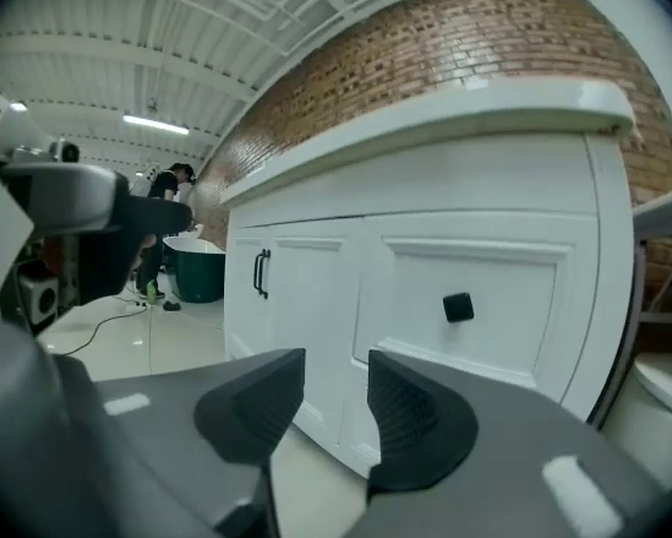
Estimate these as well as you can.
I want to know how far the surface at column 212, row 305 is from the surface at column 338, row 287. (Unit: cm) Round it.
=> My estimate is 177 cm.
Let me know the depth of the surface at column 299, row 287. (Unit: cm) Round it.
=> About 37 cm.
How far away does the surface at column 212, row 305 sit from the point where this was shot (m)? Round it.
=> It's about 1.57 m away.
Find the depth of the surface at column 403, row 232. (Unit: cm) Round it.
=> It's about 22 cm away.
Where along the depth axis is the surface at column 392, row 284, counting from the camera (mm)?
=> Somewhere near 235 mm.
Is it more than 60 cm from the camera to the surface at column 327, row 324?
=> No.
